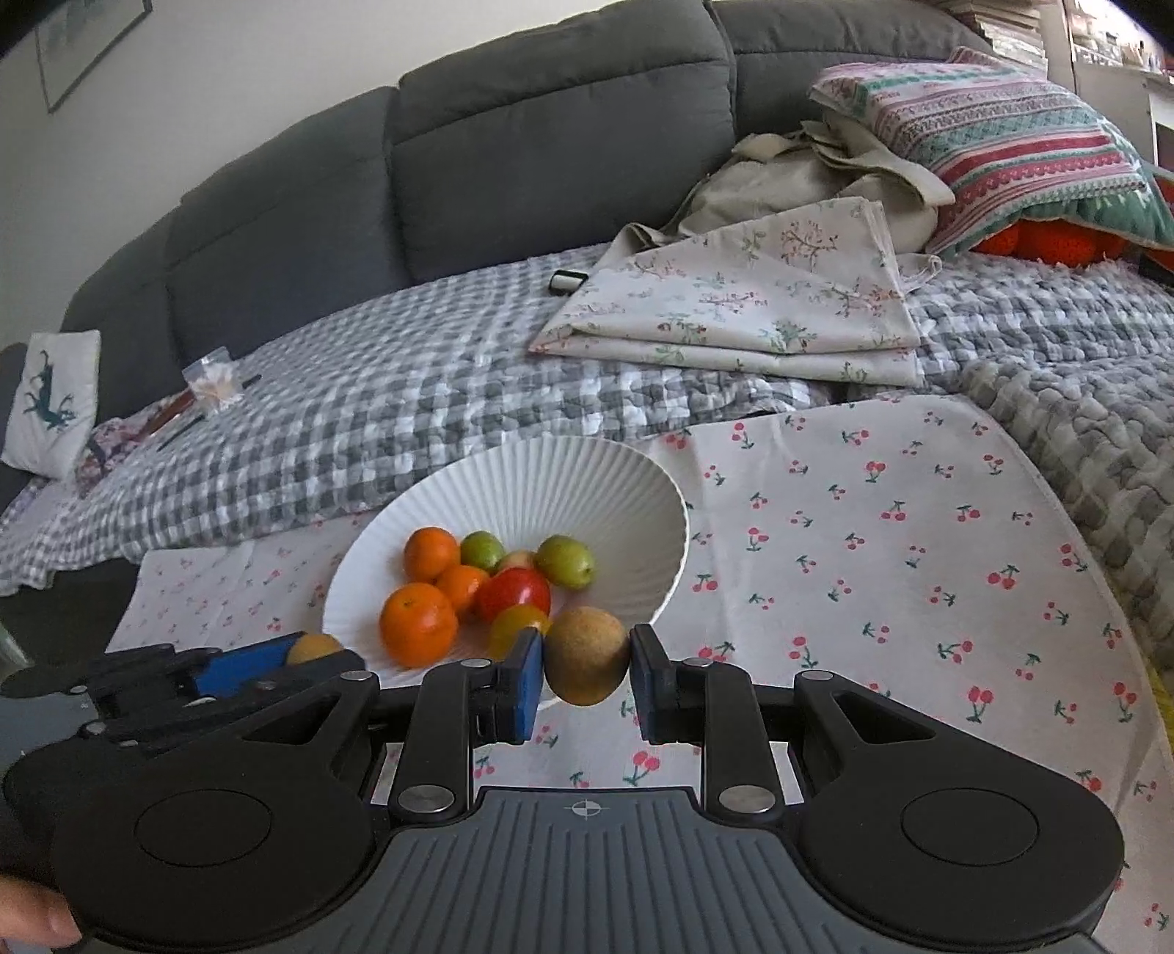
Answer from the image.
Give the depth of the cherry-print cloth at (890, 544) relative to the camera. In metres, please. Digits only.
0.266
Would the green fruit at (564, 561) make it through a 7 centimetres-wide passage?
Yes.
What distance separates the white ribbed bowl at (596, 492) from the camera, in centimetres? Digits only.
33.9
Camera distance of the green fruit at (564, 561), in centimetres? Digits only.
29.1
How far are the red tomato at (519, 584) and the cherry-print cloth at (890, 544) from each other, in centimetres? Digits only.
20.1
